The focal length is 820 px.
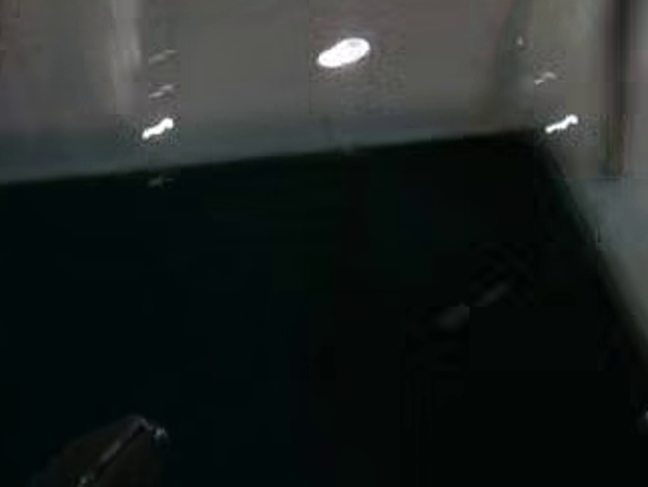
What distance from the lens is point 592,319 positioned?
3.400 feet

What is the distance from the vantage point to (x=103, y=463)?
0.089 metres

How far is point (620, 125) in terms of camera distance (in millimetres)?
1190

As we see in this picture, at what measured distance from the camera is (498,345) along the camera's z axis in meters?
1.009

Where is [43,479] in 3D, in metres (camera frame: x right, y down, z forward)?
(-0.033, 0.027, 0.094)

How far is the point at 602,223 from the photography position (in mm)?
1175

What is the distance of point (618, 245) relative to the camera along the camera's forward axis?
3.741ft

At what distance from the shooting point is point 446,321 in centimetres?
104.2

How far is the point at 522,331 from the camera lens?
1024 mm

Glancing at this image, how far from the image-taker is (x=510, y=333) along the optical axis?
1024mm
